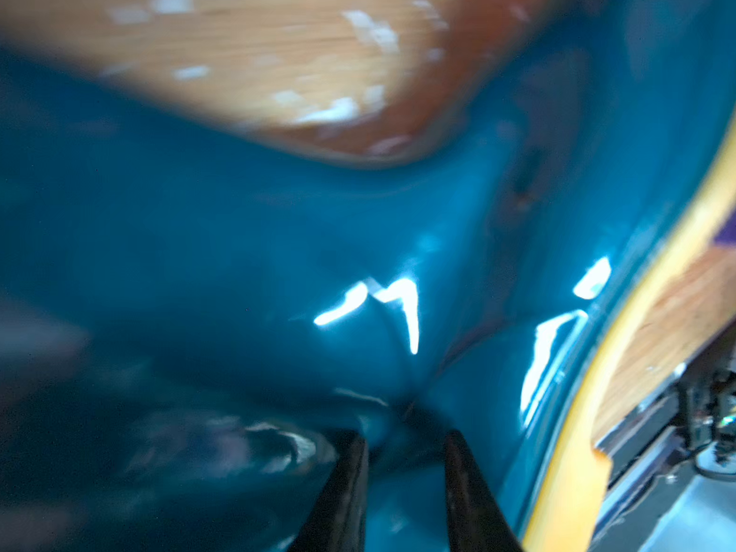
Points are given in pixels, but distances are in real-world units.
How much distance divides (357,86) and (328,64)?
11 millimetres

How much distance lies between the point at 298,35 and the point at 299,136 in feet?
0.098

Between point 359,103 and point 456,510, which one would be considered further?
point 359,103

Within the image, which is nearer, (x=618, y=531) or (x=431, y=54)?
(x=431, y=54)

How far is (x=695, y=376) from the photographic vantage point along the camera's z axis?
0.780 ft

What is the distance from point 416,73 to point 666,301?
0.779 feet

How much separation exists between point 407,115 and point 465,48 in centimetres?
4.0

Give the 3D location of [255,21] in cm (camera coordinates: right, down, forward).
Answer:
(-3.4, -7.3, 10.0)

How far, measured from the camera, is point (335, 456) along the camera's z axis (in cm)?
11.4

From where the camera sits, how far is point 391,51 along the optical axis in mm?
116

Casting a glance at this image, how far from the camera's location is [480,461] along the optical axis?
100mm

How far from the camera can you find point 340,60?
0.110m

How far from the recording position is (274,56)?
103 millimetres

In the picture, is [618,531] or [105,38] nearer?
[105,38]

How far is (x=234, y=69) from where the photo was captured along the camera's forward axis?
100mm

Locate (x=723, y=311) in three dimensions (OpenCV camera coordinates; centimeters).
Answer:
(32.2, 3.0, 25.3)

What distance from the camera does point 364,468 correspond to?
0.305ft

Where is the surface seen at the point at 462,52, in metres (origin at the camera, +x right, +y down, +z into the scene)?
(0.039, -0.087, 0.125)

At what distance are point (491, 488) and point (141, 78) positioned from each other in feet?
0.497

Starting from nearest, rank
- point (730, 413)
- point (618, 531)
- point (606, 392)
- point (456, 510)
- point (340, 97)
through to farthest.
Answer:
point (456, 510)
point (340, 97)
point (606, 392)
point (618, 531)
point (730, 413)

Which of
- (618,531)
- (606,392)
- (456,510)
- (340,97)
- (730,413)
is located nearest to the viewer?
(456,510)

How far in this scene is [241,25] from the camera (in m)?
0.099
